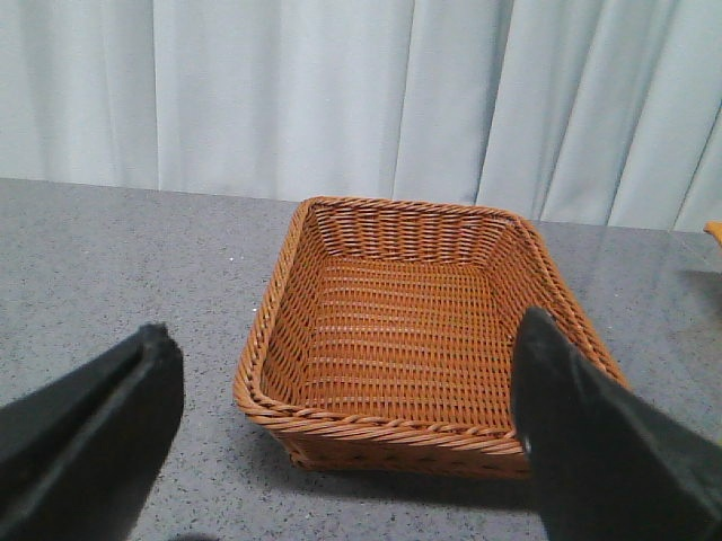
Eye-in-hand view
[request] How far is the spot at pixel <123, 120> from me, looking through this camera (centimetres)?
[reply] 70.5cm
[request] Looking at this photo, what's the depth of the spot at pixel <291, 77> (centimetres)?
[reply] 69.3cm
[request] How far off is the spot at pixel <663, 247> from whoever took this picture (centimetres)?
[reply] 72.9cm
[request] What depth does the camera see the spot at pixel <697, 325> at (centimetres)?
[reply] 55.7cm
